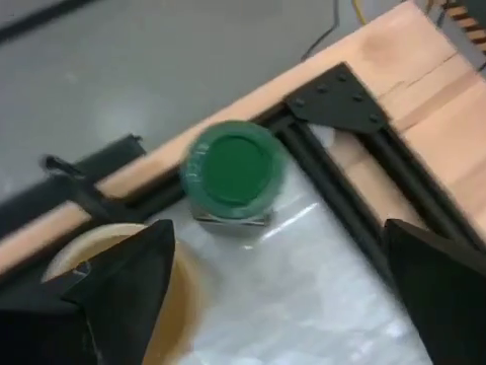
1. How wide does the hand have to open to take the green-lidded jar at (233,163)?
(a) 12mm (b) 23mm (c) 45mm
(c)
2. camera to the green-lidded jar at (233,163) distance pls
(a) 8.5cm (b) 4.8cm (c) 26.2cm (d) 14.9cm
(d)
